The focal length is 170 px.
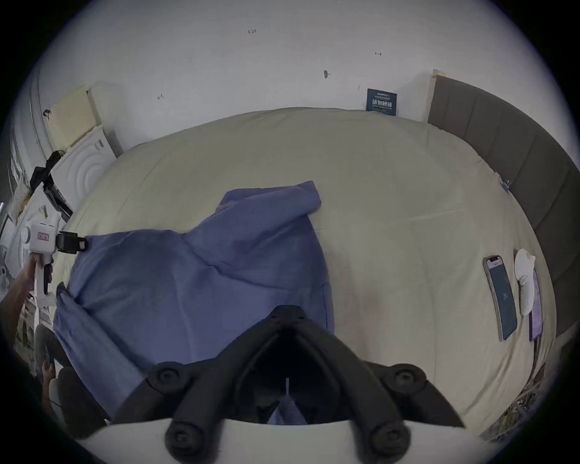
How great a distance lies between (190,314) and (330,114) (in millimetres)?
771

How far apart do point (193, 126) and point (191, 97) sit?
0.620 feet

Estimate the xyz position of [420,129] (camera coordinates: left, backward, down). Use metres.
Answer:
(-0.524, -0.472, -0.411)

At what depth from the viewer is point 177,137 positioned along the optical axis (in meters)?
0.654

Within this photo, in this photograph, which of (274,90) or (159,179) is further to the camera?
(274,90)

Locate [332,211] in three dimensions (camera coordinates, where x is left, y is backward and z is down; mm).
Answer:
(-59, -237, -30)

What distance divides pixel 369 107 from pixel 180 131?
107.4 centimetres

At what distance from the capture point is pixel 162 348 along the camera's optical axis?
13.1 cm

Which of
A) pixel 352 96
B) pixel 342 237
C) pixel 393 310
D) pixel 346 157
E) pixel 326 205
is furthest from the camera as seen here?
pixel 352 96

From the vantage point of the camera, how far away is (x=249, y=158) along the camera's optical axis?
0.355 m

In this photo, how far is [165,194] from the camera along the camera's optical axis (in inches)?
12.06

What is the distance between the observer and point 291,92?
687 millimetres

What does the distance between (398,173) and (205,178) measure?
0.392 m

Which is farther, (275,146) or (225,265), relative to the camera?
(275,146)

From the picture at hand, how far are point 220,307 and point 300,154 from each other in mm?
324

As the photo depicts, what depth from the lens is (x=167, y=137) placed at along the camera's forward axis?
73.7 centimetres

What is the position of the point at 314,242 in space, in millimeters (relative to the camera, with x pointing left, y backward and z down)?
(-29, -202, 12)

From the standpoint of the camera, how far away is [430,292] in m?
0.153

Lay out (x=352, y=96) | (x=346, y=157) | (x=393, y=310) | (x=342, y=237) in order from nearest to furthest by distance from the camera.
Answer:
(x=393, y=310)
(x=342, y=237)
(x=346, y=157)
(x=352, y=96)

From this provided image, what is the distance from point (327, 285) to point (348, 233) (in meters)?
0.076

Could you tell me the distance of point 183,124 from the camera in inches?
31.16

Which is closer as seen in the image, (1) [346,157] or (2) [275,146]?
(1) [346,157]

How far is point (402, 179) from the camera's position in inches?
10.64
